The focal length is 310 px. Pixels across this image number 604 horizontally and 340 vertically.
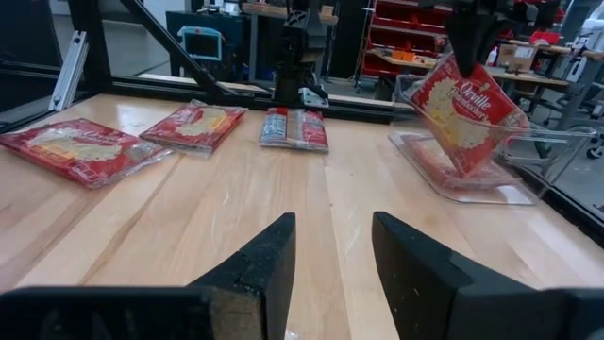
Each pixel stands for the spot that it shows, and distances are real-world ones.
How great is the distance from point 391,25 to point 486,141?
350.9 centimetres

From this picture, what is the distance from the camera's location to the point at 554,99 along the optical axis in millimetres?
3266

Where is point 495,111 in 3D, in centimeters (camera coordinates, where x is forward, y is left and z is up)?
(36.9, -23.3, 7.2)

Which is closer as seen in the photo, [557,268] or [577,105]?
[557,268]

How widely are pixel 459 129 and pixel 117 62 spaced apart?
13.802ft

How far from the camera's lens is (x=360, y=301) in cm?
23.0

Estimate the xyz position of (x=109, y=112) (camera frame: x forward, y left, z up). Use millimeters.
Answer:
(493, 316, 95)

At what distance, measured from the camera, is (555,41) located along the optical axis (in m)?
3.188

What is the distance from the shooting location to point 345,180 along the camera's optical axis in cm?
39.0

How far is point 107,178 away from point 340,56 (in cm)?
387.3

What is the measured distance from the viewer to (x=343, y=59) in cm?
385.1

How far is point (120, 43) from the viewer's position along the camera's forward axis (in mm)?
4432

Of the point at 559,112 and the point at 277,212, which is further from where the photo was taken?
the point at 559,112

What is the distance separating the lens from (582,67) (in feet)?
9.132

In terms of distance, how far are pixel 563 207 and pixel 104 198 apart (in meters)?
0.531

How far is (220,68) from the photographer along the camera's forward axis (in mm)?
2492

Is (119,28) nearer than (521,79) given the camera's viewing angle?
No

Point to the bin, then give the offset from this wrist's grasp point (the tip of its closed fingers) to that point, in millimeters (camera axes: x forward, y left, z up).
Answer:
(528, 150), offset (250, -257, 43)
